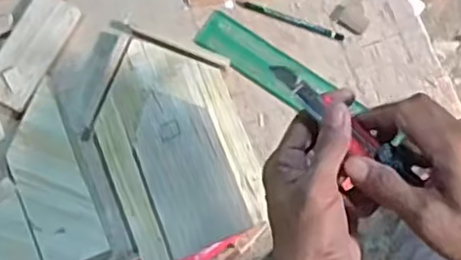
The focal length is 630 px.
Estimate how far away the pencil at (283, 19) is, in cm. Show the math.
Edge pixels: (235, 1), (344, 39)
Real size across the line of sight ≈ 13.0 cm
Size in the image = √((344 - 235)² + (39 - 1)²) = 115 px
Distance from the camera = focal length · real size / size in the image = 630 · 13.0 / 115 = 71.2 cm
